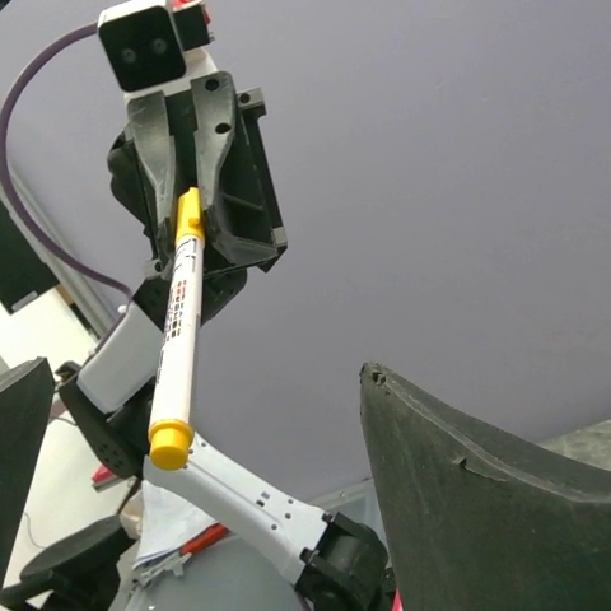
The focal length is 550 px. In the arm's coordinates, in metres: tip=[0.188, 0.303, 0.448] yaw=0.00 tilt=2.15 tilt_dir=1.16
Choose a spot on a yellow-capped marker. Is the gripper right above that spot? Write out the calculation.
Yellow-capped marker: at (171, 432)
Going straight down, the gripper lands at: (202, 372)
Gap right in the image ≈ -0.008 m
Gap up in the image ≈ -0.024 m
Image right, in the arm's axes = (cos(yaw), sin(yaw)) = (cos(0.00), sin(0.00)) = (1.000, 0.000)
Image up, in the arm's axes = (-sin(yaw), cos(yaw)) = (0.000, 1.000)
Move = gap right × image right + gap up × image up = -0.008 × (1.000, 0.000) + (-0.024) × (0.000, 1.000) = (-0.008, -0.024) m
Target = tip + move = (0.188, 0.303) + (-0.008, -0.024) = (0.180, 0.279) m
Distance to move = √((-0.008)² + (-0.024)²) = 0.025 m
Lined up (within 0.02 m)? 0.025 ≥ 0.02, so no
